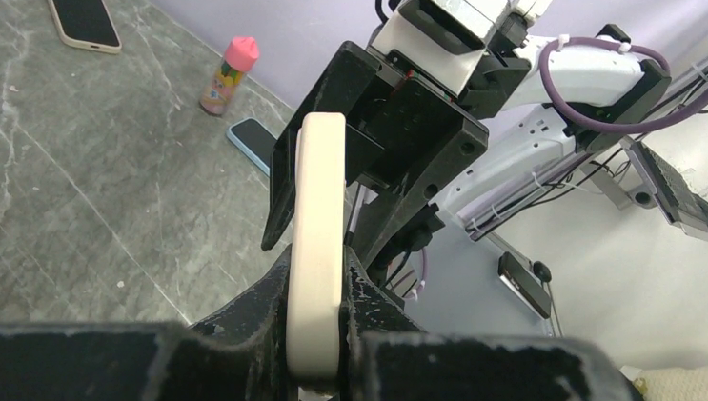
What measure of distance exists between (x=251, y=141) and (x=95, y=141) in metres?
0.22

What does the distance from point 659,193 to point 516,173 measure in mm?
294

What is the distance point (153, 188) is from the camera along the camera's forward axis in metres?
0.49

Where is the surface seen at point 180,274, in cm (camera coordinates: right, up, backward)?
(-19.1, -8.2, -44.5)

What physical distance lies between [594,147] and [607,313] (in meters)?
1.11

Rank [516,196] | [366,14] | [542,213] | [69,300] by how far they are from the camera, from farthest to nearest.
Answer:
[542,213] > [516,196] > [366,14] > [69,300]

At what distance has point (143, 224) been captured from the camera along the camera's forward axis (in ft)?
1.48

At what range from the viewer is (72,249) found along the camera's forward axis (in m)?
0.39

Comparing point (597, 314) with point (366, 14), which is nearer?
point (366, 14)

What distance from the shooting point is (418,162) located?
0.837 ft

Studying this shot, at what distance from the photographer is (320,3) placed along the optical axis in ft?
2.38

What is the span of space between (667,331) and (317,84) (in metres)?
1.66

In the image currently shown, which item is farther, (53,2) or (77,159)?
(53,2)

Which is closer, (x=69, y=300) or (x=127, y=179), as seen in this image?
(x=69, y=300)

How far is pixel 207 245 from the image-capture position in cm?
48.9

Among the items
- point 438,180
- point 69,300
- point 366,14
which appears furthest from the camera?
point 366,14

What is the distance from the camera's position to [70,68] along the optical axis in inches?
20.39

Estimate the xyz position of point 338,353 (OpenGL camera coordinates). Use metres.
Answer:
(-0.003, -0.032, -0.085)

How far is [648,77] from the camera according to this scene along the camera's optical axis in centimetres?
42.9

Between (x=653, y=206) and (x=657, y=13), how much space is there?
36.2 centimetres

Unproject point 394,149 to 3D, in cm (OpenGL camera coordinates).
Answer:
(2.5, 3.3, -26.3)

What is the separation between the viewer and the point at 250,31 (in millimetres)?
772
